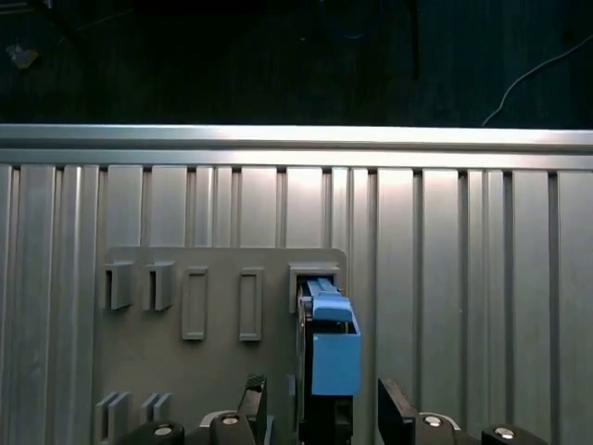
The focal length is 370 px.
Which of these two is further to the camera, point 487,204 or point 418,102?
point 418,102

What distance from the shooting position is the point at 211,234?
32.0cm

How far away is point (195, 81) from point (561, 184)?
109.4cm

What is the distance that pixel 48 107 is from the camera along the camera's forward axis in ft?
3.81

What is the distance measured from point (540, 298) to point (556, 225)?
0.07 m

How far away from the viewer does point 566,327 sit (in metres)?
0.31

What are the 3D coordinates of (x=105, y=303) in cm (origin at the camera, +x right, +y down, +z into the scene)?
(-15.2, 6.1, 28.9)

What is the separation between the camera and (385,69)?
1151 mm

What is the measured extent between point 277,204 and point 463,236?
0.542ft

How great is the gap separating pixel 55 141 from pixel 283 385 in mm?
294

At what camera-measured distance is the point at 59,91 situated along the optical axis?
1.17 meters

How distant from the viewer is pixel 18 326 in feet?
1.05

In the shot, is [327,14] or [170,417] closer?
[170,417]

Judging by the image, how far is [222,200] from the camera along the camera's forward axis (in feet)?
1.05

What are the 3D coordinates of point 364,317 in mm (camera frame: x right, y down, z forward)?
(58, 78, 316)

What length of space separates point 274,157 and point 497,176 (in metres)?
0.20

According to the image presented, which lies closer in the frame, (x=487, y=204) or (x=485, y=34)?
(x=487, y=204)

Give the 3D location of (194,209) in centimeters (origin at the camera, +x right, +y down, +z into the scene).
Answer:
(-9.1, -1.5, 32.3)

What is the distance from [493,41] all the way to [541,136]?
1.06 m

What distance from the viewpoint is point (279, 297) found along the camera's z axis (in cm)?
31.0

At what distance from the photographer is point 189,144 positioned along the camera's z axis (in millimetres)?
323
